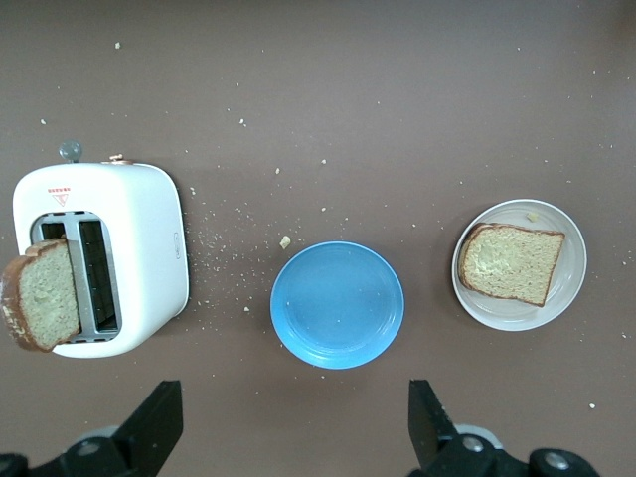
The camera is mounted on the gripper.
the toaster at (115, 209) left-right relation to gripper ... left
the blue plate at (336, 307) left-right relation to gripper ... right
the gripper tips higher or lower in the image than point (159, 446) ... higher
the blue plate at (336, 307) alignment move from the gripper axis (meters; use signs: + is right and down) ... [0.033, 0.073]
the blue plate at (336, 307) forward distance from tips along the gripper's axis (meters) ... 0.419
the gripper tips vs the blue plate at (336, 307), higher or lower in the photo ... lower
